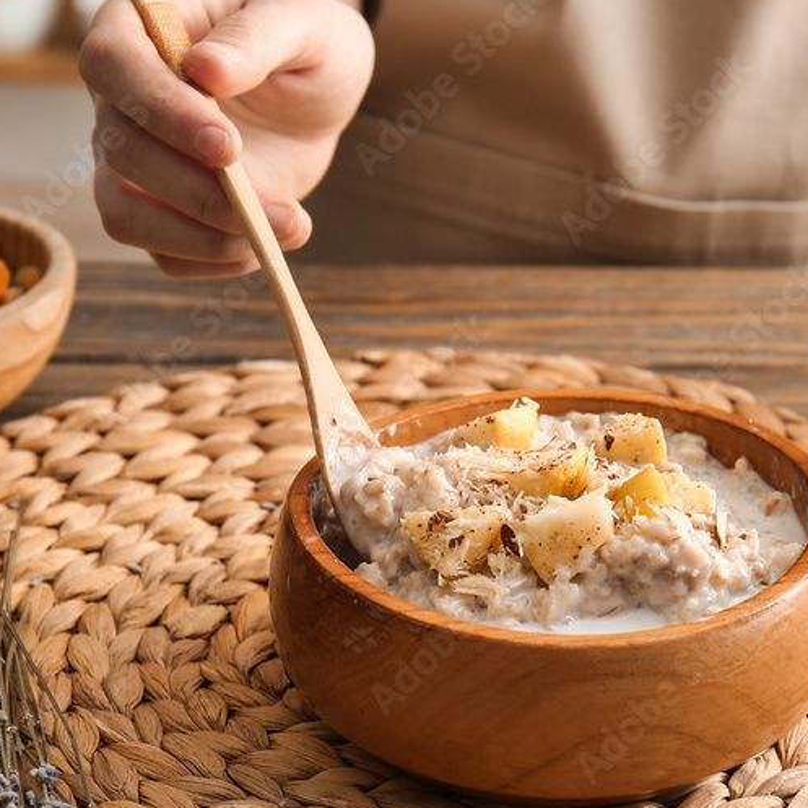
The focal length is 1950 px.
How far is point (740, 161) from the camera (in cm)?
87.2
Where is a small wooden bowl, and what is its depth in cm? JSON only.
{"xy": [566, 677], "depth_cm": 47.5}
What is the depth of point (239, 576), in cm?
59.5
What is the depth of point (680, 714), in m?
0.483
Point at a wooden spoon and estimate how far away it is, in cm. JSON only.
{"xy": [312, 356], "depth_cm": 57.2}
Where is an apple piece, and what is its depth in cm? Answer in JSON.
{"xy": [456, 537], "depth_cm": 50.7}
